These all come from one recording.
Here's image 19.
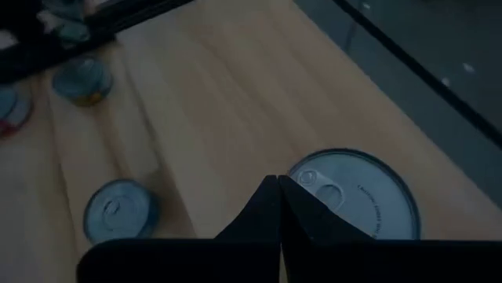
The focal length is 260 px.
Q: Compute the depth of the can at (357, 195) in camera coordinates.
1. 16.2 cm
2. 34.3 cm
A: 1. 16.2 cm
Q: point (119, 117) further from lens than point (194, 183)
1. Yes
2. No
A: 1. Yes
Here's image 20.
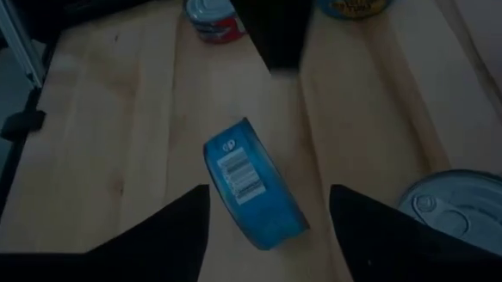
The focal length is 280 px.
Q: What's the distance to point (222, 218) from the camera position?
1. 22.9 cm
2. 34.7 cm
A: 1. 22.9 cm
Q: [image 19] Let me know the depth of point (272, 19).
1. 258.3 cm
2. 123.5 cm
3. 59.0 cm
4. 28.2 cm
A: 4. 28.2 cm
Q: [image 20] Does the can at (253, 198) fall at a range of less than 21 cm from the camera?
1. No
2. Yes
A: 2. Yes
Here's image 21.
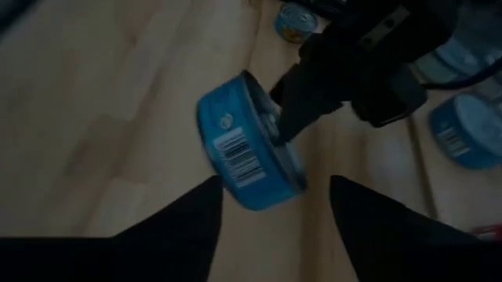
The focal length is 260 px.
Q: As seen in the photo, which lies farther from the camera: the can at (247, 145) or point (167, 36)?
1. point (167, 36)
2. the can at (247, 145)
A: 1. point (167, 36)
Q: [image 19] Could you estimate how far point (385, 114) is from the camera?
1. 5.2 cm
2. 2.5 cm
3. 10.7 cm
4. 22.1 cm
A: 4. 22.1 cm
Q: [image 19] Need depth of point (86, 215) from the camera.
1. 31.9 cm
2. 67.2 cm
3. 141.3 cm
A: 1. 31.9 cm
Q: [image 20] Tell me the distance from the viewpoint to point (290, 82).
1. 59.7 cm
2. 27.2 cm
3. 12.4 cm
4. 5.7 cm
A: 2. 27.2 cm
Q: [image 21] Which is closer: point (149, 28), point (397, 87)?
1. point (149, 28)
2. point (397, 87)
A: 2. point (397, 87)
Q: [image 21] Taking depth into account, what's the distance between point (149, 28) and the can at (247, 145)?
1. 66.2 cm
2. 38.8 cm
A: 2. 38.8 cm
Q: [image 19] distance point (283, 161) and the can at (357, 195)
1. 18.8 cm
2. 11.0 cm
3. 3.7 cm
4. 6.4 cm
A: 4. 6.4 cm
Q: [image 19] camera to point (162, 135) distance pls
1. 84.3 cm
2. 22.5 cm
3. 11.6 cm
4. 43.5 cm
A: 2. 22.5 cm
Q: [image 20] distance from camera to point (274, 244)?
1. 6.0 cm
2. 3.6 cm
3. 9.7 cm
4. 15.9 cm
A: 4. 15.9 cm
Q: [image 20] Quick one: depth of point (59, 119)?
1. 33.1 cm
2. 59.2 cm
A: 1. 33.1 cm
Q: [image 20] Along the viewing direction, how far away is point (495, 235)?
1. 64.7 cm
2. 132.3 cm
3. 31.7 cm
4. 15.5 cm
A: 4. 15.5 cm
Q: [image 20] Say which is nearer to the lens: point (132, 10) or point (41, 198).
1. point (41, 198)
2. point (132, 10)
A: 1. point (41, 198)
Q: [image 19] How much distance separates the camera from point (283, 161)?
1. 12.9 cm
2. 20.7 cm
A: 2. 20.7 cm
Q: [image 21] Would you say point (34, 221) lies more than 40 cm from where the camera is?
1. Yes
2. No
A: 2. No
